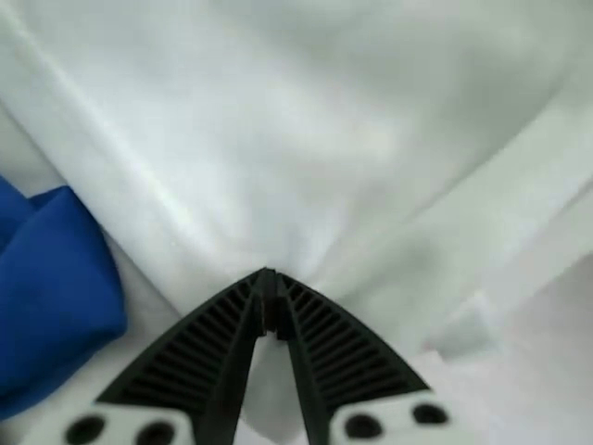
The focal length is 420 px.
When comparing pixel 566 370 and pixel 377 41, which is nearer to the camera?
pixel 377 41

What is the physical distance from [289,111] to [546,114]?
0.212 feet

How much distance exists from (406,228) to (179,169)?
66mm

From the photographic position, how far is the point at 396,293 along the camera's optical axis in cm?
12.1

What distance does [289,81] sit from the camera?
0.105 metres

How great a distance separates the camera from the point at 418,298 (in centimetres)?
12.0

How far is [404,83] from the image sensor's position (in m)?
0.103

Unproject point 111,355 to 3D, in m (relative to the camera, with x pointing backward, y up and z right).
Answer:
(-0.135, -0.043, -0.059)

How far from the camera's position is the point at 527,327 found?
122 mm

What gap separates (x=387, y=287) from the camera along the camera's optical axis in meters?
0.121

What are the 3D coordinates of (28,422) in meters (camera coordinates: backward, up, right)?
(-0.146, -0.070, -0.094)

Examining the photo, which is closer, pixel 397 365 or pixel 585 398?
pixel 397 365

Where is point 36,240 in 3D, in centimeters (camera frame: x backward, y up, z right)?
(-10.0, -0.4, -6.2)

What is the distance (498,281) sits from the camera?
0.384ft

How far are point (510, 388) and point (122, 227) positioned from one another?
0.126 m

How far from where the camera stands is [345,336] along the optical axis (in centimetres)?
9.2

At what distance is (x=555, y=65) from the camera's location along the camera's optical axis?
0.329 feet

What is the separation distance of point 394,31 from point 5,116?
103 mm

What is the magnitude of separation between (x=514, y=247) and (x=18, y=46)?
14.1 centimetres

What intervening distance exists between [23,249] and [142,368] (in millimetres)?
42

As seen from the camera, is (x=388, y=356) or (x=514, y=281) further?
(x=514, y=281)
